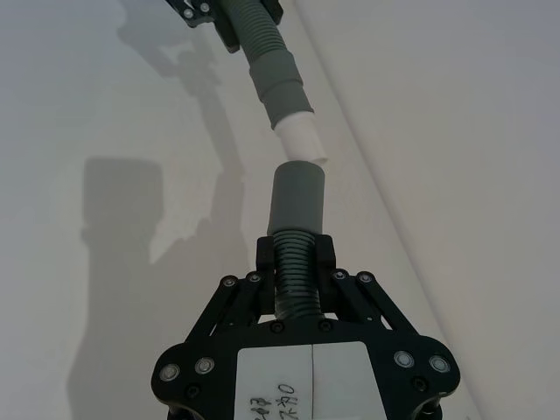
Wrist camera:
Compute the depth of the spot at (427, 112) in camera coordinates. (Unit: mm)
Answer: 428mm.
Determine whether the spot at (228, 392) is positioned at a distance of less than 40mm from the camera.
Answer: No.
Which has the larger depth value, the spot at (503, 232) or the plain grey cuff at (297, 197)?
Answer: The spot at (503, 232).
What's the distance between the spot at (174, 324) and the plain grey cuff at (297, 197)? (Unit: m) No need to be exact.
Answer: 0.13m.
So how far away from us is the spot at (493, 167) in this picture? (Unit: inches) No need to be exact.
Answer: 15in.
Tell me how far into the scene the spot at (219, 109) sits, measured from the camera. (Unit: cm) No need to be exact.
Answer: 32cm.
